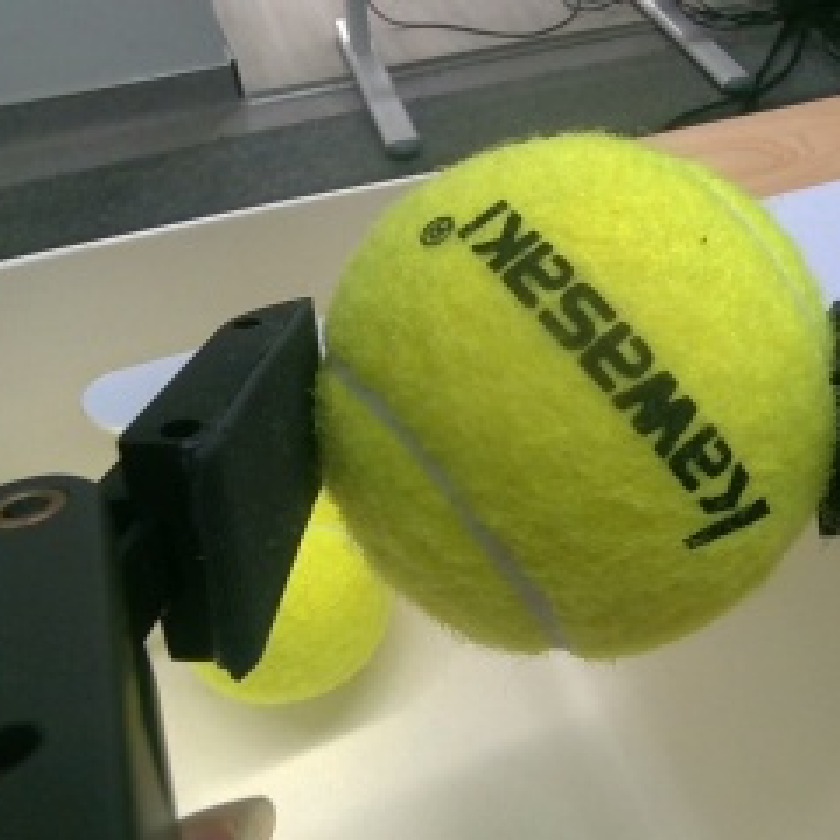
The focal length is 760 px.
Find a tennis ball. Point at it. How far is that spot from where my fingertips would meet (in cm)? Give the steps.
Where the fingertips would meet: at (553, 387), depth ≈ 10.8 cm
Tennis ball: at (575, 397), depth ≈ 8.8 cm
Forward = object depth − fingertip depth = 8.8 − 10.8 = -2.0 cm
Right of the fingertips ≈ 0.2 cm
Down from the fingertips ≈ 0.2 cm
Total distance = √(forward² + right² + down²) = √((-2.0)² + 0.2² + 0.2²) = 2.0 cm
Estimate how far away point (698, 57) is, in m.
1.807
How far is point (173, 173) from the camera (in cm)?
148.2
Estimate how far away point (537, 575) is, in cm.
9.3
